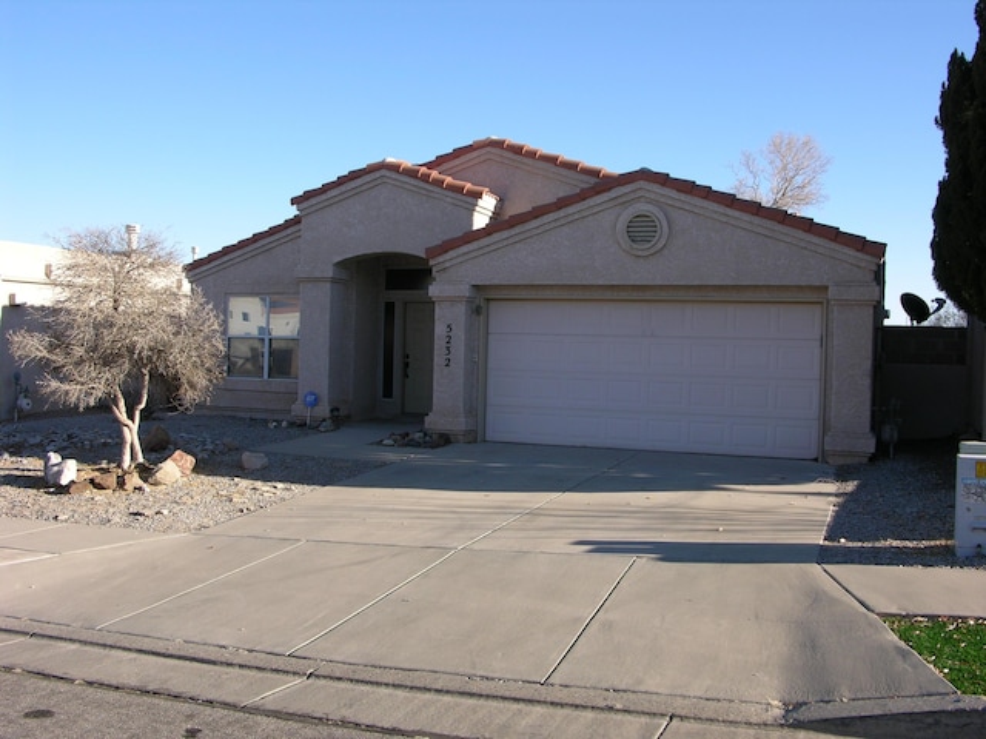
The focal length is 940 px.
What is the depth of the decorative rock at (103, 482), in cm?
1124.2
